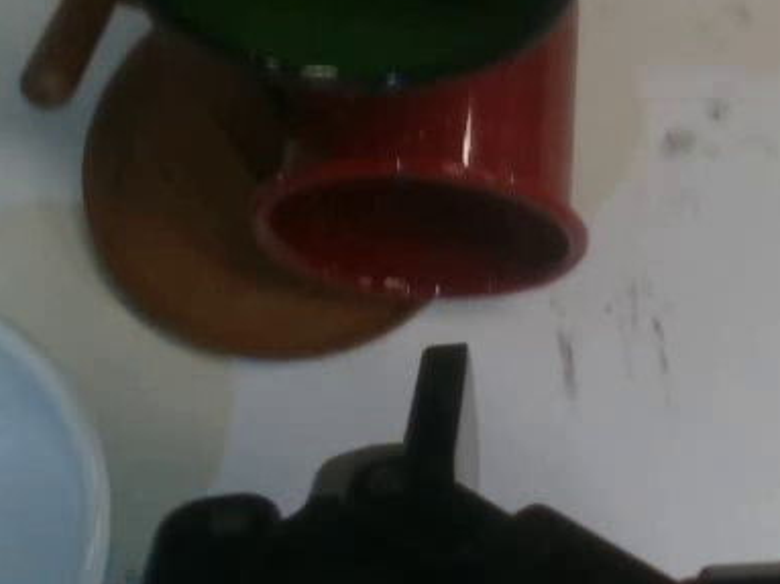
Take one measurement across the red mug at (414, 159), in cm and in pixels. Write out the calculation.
Actual size ≈ 8.8 cm
Endpoints: (284, 166), (571, 151)
Apparent size = √((571 − 284)² + (166 − 151)²) = 287 px
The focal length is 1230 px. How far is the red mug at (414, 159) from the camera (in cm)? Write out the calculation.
Depth = focal length × actual size / apparent size = 1230 × 8.8 / 287 = 37.7 cm
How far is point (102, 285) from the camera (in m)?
0.449
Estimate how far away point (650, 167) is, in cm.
46.2
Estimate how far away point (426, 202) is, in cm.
43.0
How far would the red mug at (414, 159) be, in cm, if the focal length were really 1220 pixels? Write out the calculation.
Depth = focal length × actual size / apparent size = 1220 × 8.8 / 287 = 37.4 cm
